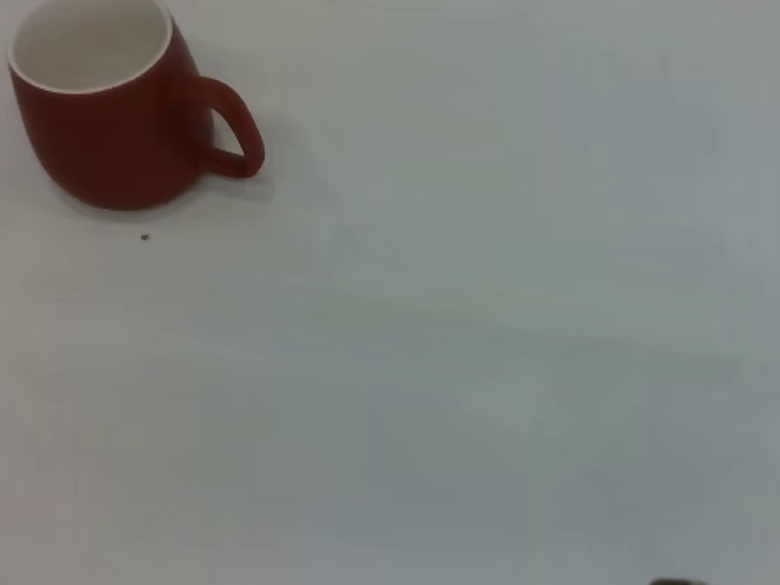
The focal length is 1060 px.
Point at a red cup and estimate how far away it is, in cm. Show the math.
Location: (115, 103)
Edges: (24, 124), (197, 72)
Apparent size = sqrt((197 - 24)**2 + (124 - 72)**2) = 181 px
Actual size ~ 9.0 cm
Depth = focal length * actual size / apparent size = 1060 * 9.0 / 181 = 52.7 cm
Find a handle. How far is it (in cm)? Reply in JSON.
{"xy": [197, 89], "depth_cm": 53.7}
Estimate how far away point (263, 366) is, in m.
0.54
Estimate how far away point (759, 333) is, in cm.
55.2
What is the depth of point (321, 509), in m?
0.50
